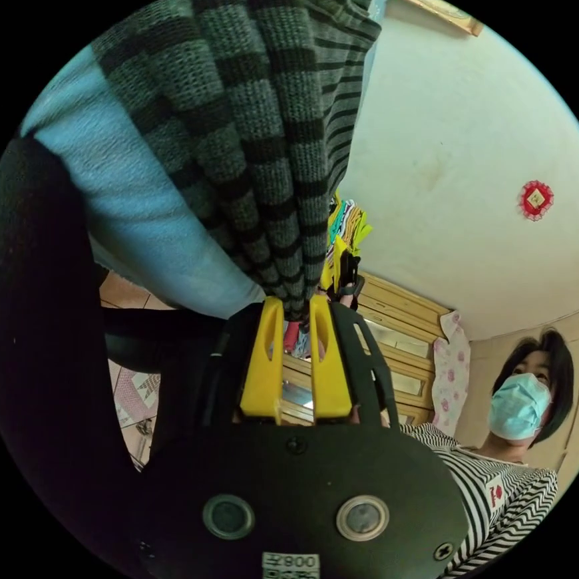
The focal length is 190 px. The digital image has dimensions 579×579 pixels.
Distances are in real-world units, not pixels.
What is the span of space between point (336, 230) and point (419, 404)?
1839mm

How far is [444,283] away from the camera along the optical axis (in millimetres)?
1421

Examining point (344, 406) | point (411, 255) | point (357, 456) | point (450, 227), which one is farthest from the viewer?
point (411, 255)

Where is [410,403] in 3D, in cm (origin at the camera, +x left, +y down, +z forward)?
(-119.2, 109.9, 137.5)

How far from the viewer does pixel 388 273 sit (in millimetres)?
1695

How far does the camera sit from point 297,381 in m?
1.468

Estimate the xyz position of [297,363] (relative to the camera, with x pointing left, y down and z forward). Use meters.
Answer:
(-0.069, 0.630, 1.515)

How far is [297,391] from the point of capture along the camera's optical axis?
1451 millimetres

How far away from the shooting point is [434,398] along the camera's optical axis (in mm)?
1295

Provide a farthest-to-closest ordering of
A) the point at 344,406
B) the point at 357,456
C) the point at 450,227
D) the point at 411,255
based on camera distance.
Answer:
the point at 411,255
the point at 450,227
the point at 344,406
the point at 357,456

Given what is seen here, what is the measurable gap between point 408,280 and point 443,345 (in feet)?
2.654

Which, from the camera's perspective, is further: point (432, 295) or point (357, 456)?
point (432, 295)

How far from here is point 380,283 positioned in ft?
5.839

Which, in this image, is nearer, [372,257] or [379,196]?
[379,196]

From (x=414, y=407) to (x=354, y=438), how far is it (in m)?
2.107

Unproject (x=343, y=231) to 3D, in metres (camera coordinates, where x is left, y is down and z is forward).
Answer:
(-0.269, -0.291, 0.893)

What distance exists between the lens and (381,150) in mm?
771

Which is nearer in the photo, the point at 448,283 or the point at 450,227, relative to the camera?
the point at 450,227

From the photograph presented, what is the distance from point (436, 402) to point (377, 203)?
189.7 centimetres

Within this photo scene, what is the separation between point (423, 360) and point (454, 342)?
466mm

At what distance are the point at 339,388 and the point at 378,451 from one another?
0.029m

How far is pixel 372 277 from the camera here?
1.794 m

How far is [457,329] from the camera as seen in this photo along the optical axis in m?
1.550
